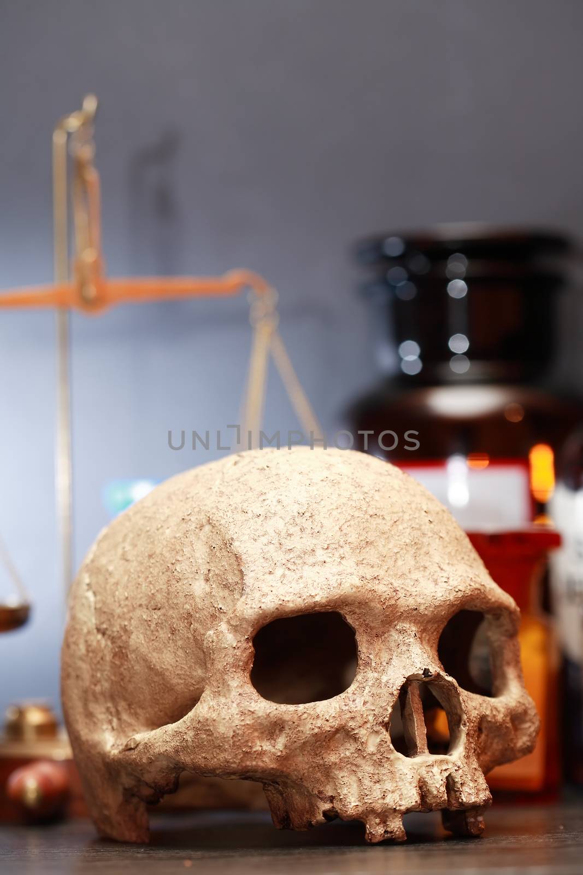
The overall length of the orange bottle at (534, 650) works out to 0.101 m.
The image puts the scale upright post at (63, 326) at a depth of 0.802 m.
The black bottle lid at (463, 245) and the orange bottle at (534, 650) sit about 0.176 m from each other.
